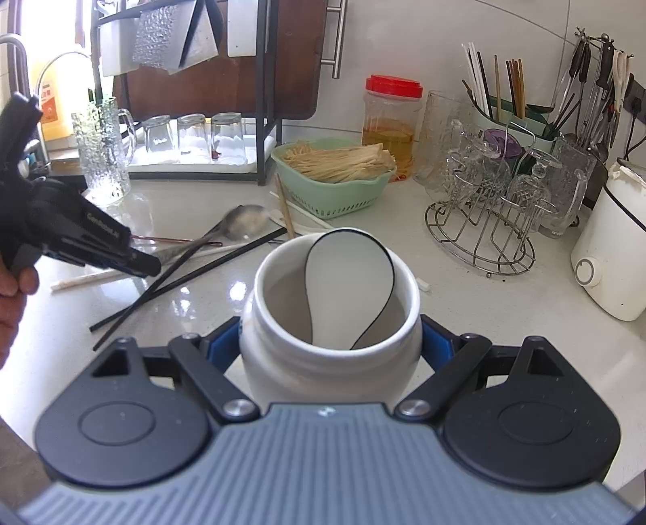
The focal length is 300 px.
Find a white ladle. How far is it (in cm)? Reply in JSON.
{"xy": [348, 267], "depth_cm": 12.7}
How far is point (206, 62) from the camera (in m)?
0.406
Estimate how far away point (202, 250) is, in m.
0.316
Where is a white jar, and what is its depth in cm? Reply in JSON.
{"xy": [286, 369], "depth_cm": 8.9}
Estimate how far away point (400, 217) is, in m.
0.399
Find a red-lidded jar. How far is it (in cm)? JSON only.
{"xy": [393, 99], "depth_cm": 41.2}
